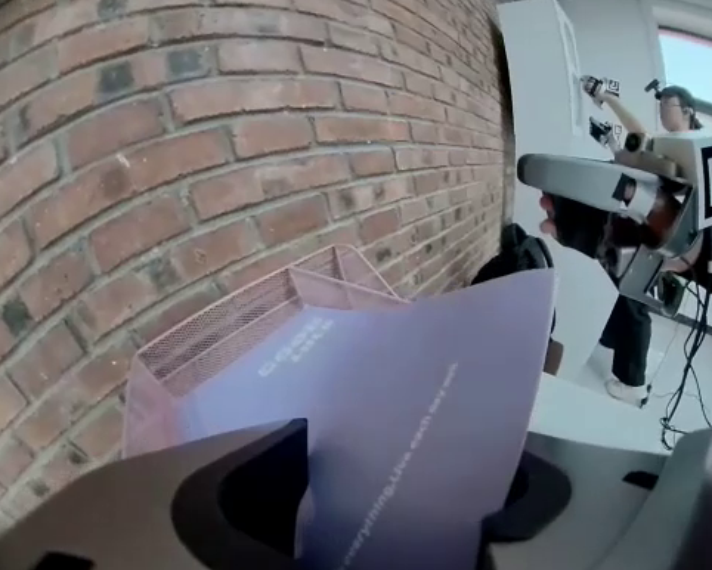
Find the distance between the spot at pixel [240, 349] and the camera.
29 cm
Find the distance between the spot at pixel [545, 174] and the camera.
12 cm
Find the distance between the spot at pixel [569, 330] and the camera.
90 cm
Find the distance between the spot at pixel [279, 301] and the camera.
32 cm
